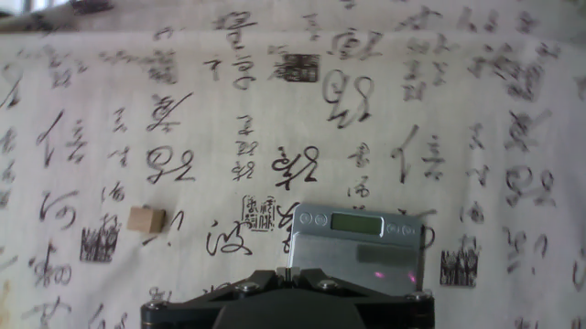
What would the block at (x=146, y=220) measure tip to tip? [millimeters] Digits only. 28
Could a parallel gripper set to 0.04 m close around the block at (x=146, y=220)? Yep
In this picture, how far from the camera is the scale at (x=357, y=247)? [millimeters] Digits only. 334
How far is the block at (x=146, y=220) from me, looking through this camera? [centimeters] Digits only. 33.2
